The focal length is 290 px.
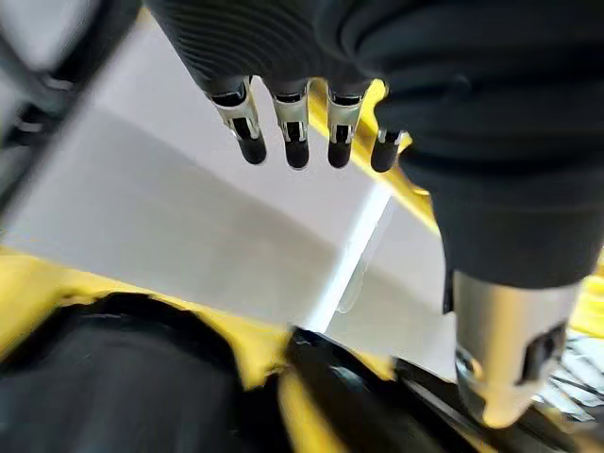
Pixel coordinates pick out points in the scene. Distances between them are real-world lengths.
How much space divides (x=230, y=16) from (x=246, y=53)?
0.037 ft

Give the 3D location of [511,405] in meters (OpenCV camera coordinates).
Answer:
(0.061, 0.049, 0.089)

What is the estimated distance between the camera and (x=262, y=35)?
7.6cm

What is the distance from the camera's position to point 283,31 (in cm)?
7.3

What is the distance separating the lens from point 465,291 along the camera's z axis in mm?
76

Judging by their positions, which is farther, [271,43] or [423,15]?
[271,43]

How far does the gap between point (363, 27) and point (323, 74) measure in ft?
0.102

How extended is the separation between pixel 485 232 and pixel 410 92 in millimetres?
34

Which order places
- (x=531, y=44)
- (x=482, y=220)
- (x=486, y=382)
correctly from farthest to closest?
(x=486, y=382) → (x=482, y=220) → (x=531, y=44)

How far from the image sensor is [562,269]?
6.2 cm

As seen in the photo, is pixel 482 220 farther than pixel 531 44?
Yes

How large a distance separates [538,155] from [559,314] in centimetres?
4.2

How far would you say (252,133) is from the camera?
16.1 cm

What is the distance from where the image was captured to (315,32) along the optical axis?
2.70 inches

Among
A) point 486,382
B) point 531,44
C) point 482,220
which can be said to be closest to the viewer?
point 531,44

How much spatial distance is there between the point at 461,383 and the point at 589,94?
8.6 centimetres

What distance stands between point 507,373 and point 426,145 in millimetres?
67

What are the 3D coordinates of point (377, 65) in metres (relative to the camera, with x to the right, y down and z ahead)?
(0.014, -0.037, 0.061)

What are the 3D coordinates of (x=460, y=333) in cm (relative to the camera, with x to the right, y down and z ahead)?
(4.4, 2.6, 8.6)

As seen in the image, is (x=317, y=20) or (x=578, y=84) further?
(x=317, y=20)

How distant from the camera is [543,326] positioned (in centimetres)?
7.1

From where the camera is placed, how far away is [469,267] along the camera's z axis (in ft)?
0.236

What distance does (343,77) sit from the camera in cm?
8.7
